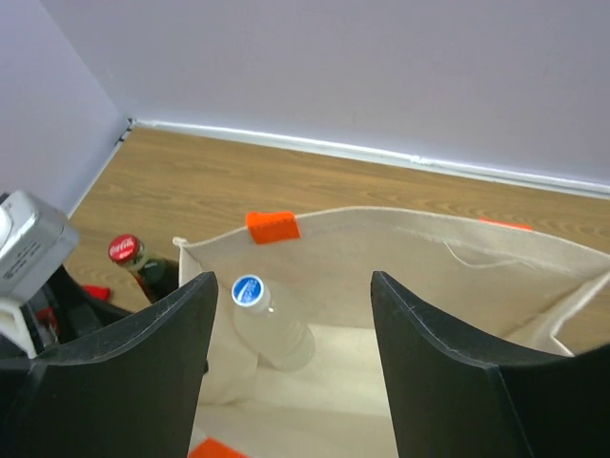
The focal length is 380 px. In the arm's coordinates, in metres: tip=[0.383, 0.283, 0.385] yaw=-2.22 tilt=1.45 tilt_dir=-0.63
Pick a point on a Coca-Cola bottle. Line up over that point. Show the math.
Coca-Cola bottle: pixel (155, 272)
Going straight down, the gripper lands at: (349, 409)
Offset right in the picture ≈ -0.164 m
Offset up in the picture ≈ 0.097 m
Picture right, in the arm's axes = (cos(yaw), sin(yaw)) = (cos(-2.22), sin(-2.22)) = (-0.605, -0.797)
Picture up, in the arm's axes = (-sin(yaw), cos(yaw)) = (0.797, -0.605)
Move = offset right * picture right + offset up * picture up = -0.164 * (-0.605, -0.797) + 0.097 * (0.797, -0.605) = (0.177, 0.072) m
Target = tip + move = (0.383, 0.283) + (0.177, 0.072) = (0.560, 0.355) m
Length of the move = sqrt(0.177^2 + 0.072^2) = 0.191 m
Lined up before the move (within 0.02 m)? 0.191 >= 0.02, so no
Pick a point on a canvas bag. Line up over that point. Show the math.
Canvas bag: pixel (513, 281)
Going straight down, the gripper lands at: (349, 409)
Offset right in the picture ≈ 0.147 m
Offset up in the picture ≈ 0.060 m
Picture right, in the arm's axes = (cos(yaw), sin(yaw)) = (cos(-2.22), sin(-2.22)) = (-0.605, -0.797)
Picture up, in the arm's axes = (-sin(yaw), cos(yaw)) = (0.797, -0.605)
Move = offset right * picture right + offset up * picture up = 0.147 * (-0.605, -0.797) + 0.060 * (0.797, -0.605) = (-0.041, -0.153) m
Target = tip + move = (0.383, 0.283) + (-0.041, -0.153) = (0.342, 0.130) m
Length of the move = sqrt((-0.041)^2 + (-0.153)^2) = 0.158 m
Lined up before the move (within 0.02 m)? 0.158 >= 0.02, so no
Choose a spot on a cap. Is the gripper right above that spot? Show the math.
Cap: pixel (124, 248)
Going straight down, the gripper lands at: (349, 409)
Offset right in the picture ≈ -0.171 m
Offset up in the picture ≈ 0.099 m
Picture right, in the arm's axes = (cos(yaw), sin(yaw)) = (cos(-2.22), sin(-2.22)) = (-0.605, -0.797)
Picture up, in the arm's axes = (-sin(yaw), cos(yaw)) = (0.797, -0.605)
Move = offset right * picture right + offset up * picture up = -0.171 * (-0.605, -0.797) + 0.099 * (0.797, -0.605) = (0.182, 0.076) m
Target = tip + move = (0.383, 0.283) + (0.182, 0.076) = (0.565, 0.359) m
Length of the move = sqrt(0.182^2 + 0.076^2) = 0.197 m
Lined up (within 0.02 m)? 0.197 >= 0.02, so no
